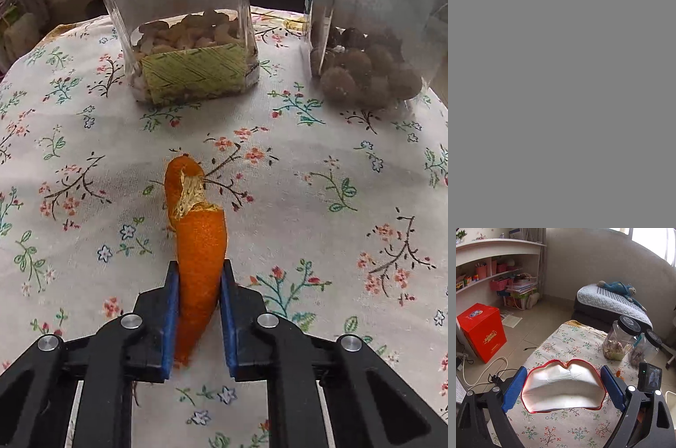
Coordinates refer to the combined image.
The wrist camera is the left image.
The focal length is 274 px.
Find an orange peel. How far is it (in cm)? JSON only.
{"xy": [199, 241], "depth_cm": 11.1}
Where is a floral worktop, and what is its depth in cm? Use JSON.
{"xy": [24, 189], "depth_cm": 17.1}
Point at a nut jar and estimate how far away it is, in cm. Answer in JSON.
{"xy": [183, 16], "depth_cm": 12.6}
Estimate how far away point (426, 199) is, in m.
0.131
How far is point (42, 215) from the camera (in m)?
0.159
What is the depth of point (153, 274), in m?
0.137
